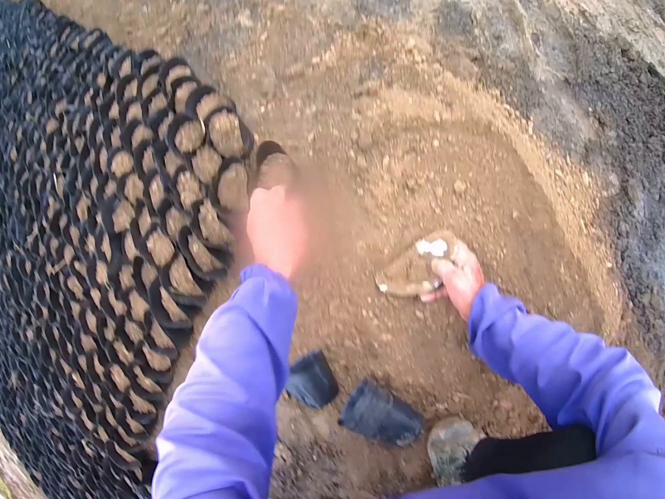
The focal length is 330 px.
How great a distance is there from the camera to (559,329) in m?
0.322

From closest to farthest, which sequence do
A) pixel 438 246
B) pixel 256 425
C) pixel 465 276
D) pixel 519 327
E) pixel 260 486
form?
pixel 260 486 → pixel 256 425 → pixel 519 327 → pixel 465 276 → pixel 438 246

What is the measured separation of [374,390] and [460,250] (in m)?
0.244

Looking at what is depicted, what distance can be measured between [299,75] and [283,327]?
430mm

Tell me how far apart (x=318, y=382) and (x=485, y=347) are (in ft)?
0.819

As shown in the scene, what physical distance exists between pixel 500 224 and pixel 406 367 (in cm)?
26.4

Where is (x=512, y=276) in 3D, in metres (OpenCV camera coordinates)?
(0.285, 0.042, 0.453)

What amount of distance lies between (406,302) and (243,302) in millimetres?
260

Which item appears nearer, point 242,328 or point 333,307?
point 242,328

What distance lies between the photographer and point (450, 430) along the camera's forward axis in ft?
1.471

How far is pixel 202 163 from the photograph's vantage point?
1.600 feet

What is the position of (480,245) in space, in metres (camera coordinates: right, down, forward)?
(0.239, -0.005, 0.483)

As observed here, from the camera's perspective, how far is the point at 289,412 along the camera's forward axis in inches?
21.29

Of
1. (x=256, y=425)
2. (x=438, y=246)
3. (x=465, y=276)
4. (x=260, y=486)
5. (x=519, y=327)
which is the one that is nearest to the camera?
(x=260, y=486)

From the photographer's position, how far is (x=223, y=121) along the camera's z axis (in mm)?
476

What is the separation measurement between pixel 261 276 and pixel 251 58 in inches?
17.57

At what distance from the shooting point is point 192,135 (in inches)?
18.87

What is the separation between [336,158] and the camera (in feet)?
1.633

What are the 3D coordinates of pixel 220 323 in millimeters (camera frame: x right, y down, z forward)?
(-119, 80, 327)

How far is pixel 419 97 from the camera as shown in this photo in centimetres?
46.7

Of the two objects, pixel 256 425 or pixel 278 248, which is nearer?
pixel 256 425

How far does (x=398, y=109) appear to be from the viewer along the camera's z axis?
468mm

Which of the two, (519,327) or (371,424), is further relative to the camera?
(371,424)
